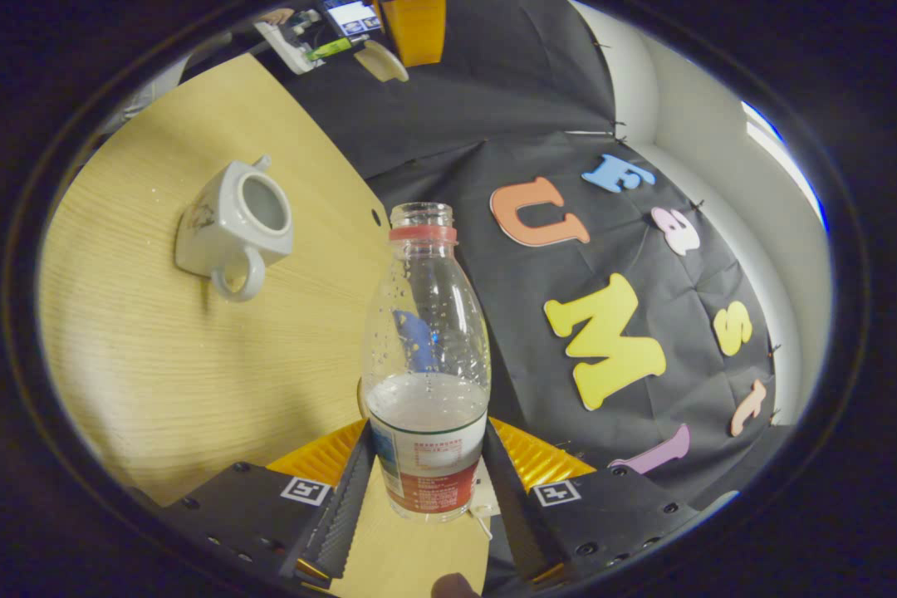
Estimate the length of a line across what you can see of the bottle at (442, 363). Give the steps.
Real size ≈ 5.4 cm
Edge pixels: (363, 357), (489, 367)
Size in pixels = sqrt((489 - 363)^2 + (367 - 357)^2) = 126 px
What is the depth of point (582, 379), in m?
0.605
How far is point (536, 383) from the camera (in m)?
0.627
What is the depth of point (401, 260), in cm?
11.0
